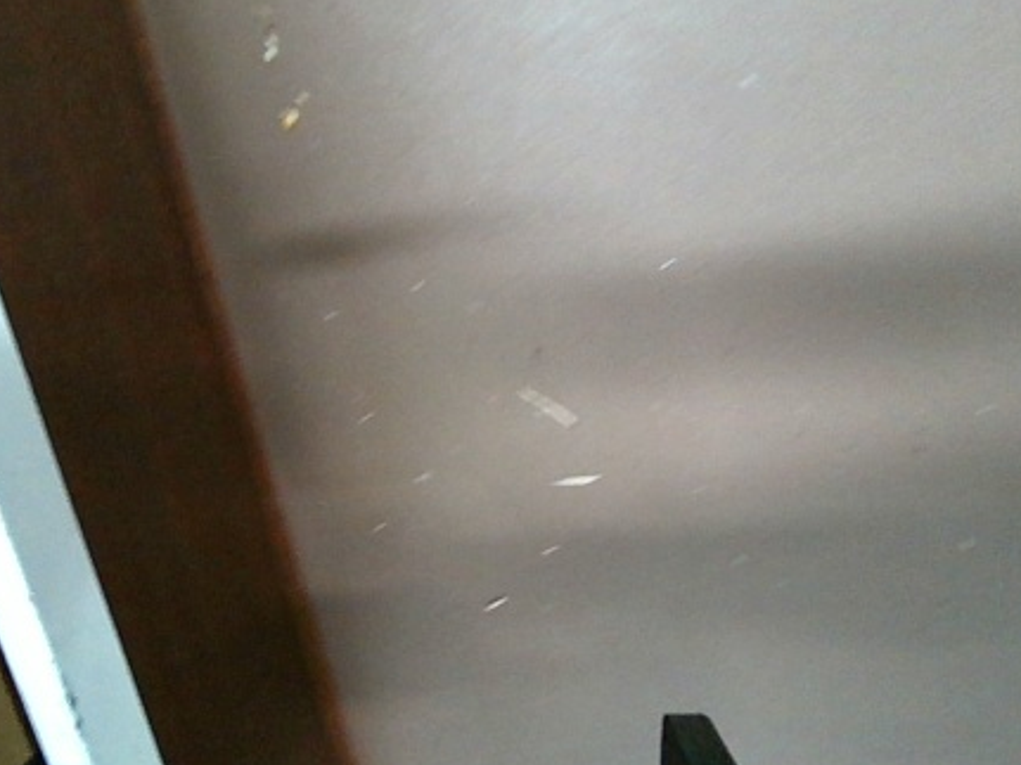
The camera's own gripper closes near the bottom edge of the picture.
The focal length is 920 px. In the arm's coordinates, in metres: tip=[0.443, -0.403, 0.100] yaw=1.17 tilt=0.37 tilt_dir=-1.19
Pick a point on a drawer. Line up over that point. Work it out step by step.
Drawer: at (193, 538)
Where the gripper would land: (511, 494)
Gap right in the image ≈ -0.073 m
Gap up in the image ≈ 0.004 m
Image right, in the arm's axes = (cos(yaw), sin(yaw)) = (cos(1.17), sin(1.17)) = (0.390, 0.921)
Image up, in the arm's axes = (-sin(yaw), cos(yaw)) = (-0.921, 0.390)
Move = gap right * image right + gap up * image up = -0.073 * (0.390, 0.921) + 0.004 * (-0.921, 0.390) = (-0.032, -0.066) m
Goal = tip + move = (0.443, -0.403) + (-0.032, -0.066) = (0.411, -0.469) m
Distance to move = sqrt((-0.032)^2 + (-0.066)^2) = 0.073 m
Lined up to begin with (within 0.02 m)? 0.073 >= 0.02, so no
